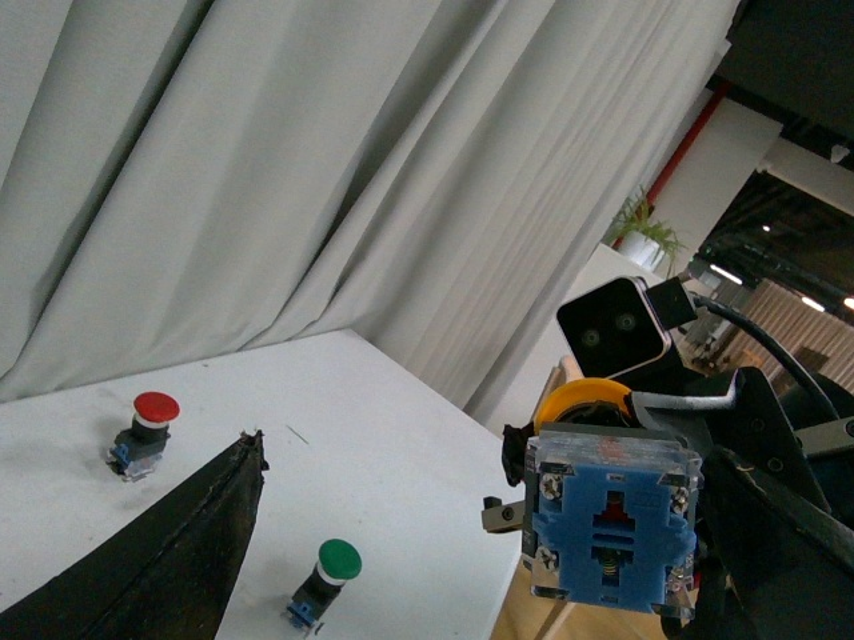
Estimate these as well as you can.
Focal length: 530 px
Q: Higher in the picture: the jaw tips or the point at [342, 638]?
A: the jaw tips
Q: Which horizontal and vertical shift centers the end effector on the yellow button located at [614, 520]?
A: 1.1 inches to the right and 0.5 inches down
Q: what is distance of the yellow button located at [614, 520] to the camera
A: 4.0 inches
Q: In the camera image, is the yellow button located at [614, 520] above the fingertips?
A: no
